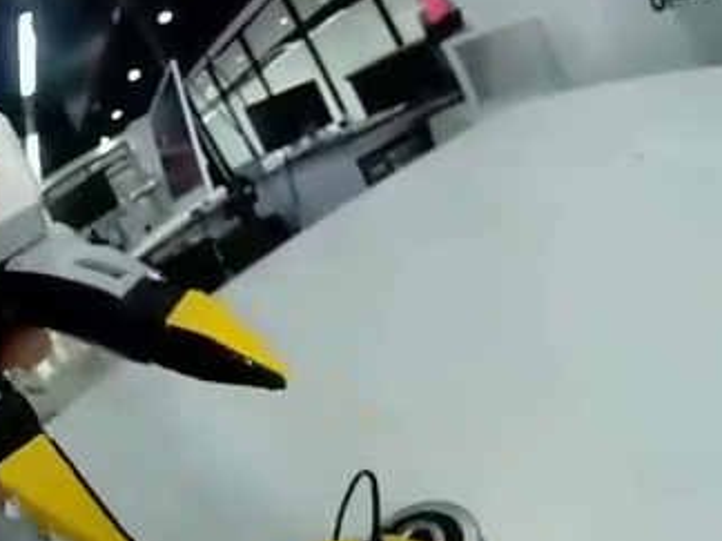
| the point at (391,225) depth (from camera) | 54.6 centimetres |
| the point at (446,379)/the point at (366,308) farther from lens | the point at (366,308) |
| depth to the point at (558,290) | 27.0 centimetres |
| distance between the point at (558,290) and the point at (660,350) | 9.1 centimetres |
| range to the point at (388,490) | 18.5 centimetres |
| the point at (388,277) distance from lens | 40.5 centimetres |
